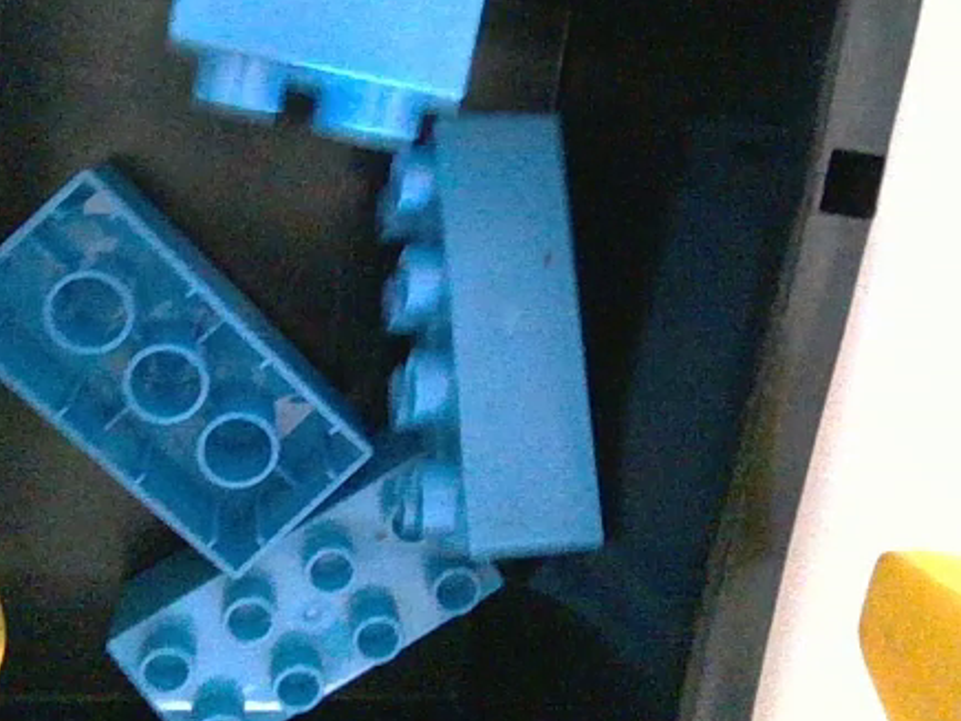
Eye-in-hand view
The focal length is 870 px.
If the blue lego seen at x=95, y=311 and the blue brick seen at x=483, y=289 were swept leftward together in the camera's view, which of the blue lego seen at x=95, y=311 or the blue brick seen at x=483, y=289 would be at the back, liable to be bumped from behind?
=> The blue brick
If a tape measure were stretched from the blue lego seen at x=95, y=311 to the blue brick seen at x=483, y=289, which way would it unroll in the image, left or right?
=> Right
